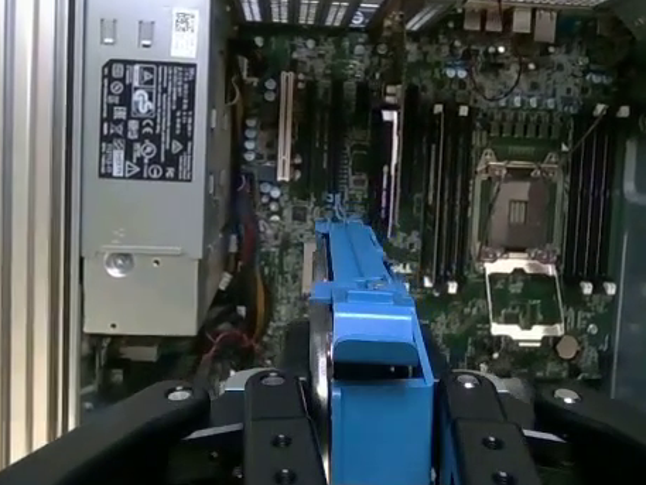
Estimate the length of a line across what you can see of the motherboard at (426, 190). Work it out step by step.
True size ≈ 30.6 cm
Edge pixels: (241, 181), (608, 199)
Size in the image = √((608 − 241)² + (199 − 181)²) = 367 px
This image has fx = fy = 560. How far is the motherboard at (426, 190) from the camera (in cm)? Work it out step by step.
Distance = focal length × true size ÷ size in the image = 560 × 30.6 ÷ 367 = 46.7 cm
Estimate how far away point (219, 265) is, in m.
0.381
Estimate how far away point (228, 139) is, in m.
0.404
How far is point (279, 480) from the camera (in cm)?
8.4
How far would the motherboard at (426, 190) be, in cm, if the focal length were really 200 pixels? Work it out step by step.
Distance = focal length × true size ÷ size in the image = 200 × 30.6 ÷ 367 = 16.7 cm
